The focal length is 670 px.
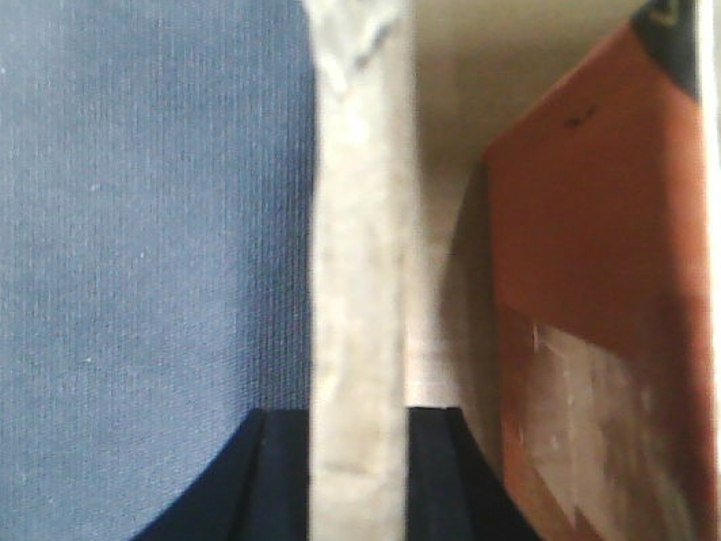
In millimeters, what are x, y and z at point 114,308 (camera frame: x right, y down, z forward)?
(-89, 14, 240)

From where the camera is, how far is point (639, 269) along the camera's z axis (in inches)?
4.06

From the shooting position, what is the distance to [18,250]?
24.2 cm

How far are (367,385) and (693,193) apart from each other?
52 millimetres

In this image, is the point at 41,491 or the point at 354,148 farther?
the point at 41,491

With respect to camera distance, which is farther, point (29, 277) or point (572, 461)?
point (29, 277)

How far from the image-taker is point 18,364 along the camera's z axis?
0.243 meters

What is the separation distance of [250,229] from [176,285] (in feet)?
0.111

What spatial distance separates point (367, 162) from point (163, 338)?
0.190m

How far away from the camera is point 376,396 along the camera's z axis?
0.071m

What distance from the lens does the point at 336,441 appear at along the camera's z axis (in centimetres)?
7.1

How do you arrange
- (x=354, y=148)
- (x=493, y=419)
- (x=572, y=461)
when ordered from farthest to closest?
(x=493, y=419) > (x=572, y=461) > (x=354, y=148)

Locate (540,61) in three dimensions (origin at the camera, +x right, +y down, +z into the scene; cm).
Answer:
(6.5, -7.6, 24.6)

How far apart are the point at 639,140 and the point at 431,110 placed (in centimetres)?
14.5

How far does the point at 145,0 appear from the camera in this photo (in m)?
0.238

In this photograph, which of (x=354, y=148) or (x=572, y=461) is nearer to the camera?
(x=354, y=148)

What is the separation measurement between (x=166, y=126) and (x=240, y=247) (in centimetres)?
5.2

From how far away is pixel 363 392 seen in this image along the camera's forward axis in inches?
2.80

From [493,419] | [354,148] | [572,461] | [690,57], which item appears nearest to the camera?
[354,148]

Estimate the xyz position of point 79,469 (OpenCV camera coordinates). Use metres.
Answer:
(-0.101, 0.072, 0.241)

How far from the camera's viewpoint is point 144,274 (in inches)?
9.32

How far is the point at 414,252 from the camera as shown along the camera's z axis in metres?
0.251

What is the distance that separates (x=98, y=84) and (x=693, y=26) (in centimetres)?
20.8
